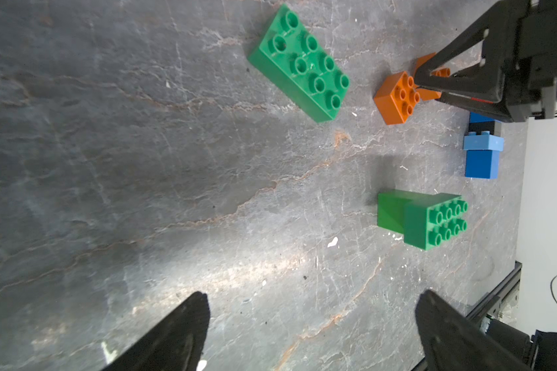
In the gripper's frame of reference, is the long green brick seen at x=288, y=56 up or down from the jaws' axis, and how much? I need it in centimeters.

Up 8.8 cm.

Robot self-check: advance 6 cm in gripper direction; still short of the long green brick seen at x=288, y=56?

Yes.

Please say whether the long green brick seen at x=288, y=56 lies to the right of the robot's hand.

No.

